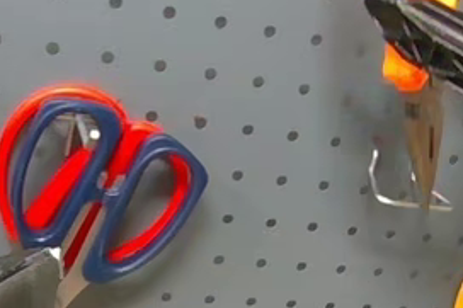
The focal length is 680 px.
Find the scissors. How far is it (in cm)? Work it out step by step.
Location: (74, 216)
Edges: (35, 92), (142, 264)
Size in pixels = √((142 - 35)² + (264 - 92)²) = 203 px
Real size ≈ 9.6 cm
Depth = focal length × real size / size in pixels = 680 × 9.6 / 203 = 32.2 cm
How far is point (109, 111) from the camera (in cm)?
30.0
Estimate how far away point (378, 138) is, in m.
0.36
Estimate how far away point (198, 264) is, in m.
0.36
